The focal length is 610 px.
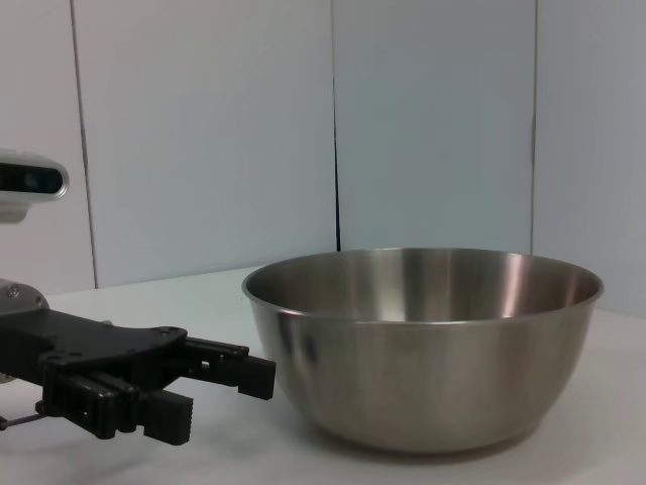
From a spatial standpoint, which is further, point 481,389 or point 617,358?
point 617,358

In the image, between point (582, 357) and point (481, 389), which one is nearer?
point (481, 389)

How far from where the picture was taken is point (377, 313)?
51.4cm

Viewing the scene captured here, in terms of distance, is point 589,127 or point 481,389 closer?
point 481,389

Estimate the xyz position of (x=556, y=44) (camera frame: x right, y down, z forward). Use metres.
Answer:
(0.244, -0.214, 0.664)

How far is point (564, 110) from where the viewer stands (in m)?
0.667

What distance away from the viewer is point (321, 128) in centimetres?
99.9

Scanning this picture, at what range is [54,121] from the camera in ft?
2.611

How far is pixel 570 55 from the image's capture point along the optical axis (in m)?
0.652

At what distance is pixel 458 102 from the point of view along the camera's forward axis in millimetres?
788

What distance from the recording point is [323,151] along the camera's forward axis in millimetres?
1009

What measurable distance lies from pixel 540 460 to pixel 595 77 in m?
0.428

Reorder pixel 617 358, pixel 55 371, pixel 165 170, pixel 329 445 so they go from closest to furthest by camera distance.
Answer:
pixel 55 371 < pixel 329 445 < pixel 617 358 < pixel 165 170

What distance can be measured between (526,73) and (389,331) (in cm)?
48.8

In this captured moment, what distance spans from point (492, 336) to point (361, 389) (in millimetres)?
78

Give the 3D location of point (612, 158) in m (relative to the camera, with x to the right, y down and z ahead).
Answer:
(0.287, -0.087, 0.627)

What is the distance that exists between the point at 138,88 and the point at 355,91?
330 millimetres

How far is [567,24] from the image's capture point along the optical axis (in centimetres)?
64.9

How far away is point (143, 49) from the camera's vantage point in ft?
2.734

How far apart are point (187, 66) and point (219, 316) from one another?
1.265 ft

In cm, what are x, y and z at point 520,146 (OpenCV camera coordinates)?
(22.3, -11.5, 71.9)

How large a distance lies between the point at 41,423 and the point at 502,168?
0.559 m

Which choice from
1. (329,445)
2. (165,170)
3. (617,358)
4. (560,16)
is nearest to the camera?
(329,445)
